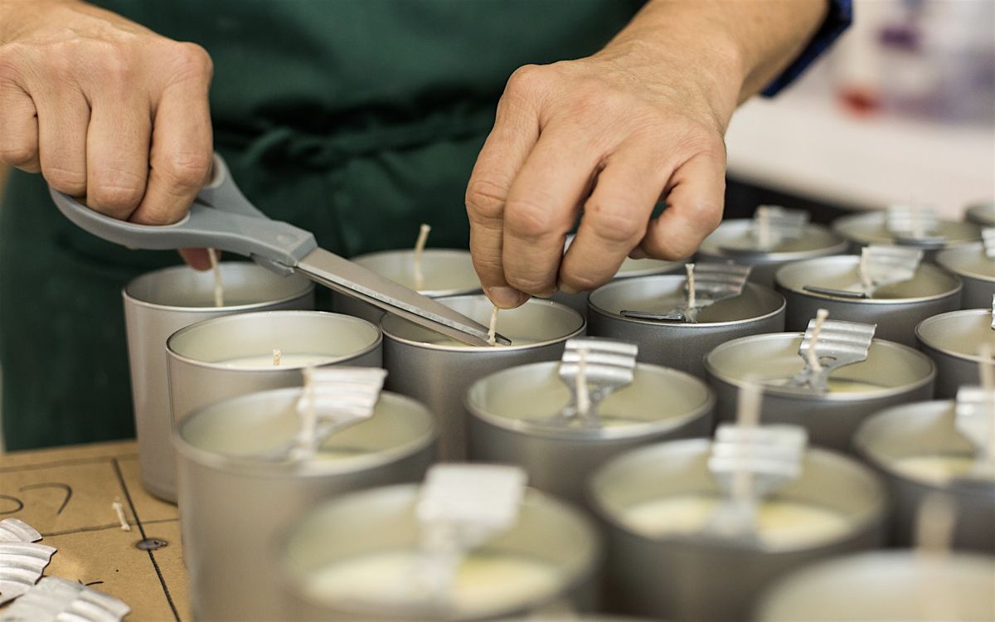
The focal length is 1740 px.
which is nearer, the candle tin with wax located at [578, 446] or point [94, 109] The candle tin with wax located at [578, 446].
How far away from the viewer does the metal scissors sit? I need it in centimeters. 69.2 cm.
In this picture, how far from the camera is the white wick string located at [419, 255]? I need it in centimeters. 77.6 cm.
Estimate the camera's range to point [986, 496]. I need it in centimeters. 49.6 cm.
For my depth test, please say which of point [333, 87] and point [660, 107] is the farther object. Point [333, 87].
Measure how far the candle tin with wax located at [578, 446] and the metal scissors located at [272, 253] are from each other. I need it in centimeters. 21.2 cm.
